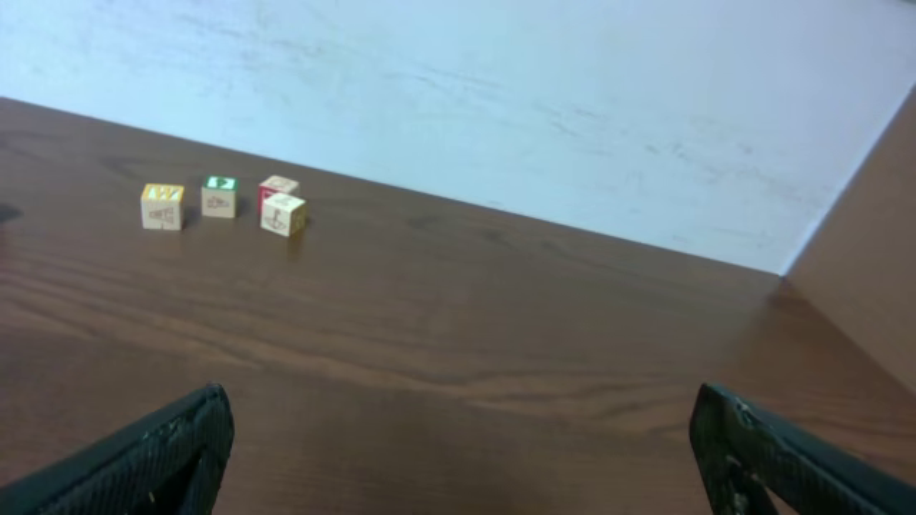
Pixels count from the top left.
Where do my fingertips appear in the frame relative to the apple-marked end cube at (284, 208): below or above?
Below.
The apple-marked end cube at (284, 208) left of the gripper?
Yes.
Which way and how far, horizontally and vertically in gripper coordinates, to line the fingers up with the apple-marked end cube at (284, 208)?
Left 16.4 centimeters, then down 7.2 centimeters.
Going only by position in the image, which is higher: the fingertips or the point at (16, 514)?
The fingertips.
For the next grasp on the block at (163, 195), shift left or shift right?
Left.
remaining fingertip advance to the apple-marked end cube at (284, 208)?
Roughly 34.8 centimeters.
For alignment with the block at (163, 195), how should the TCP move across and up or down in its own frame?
Left 25.6 centimeters, then down 4.8 centimeters.
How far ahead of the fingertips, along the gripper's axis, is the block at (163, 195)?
Roughly 31.5 centimeters.
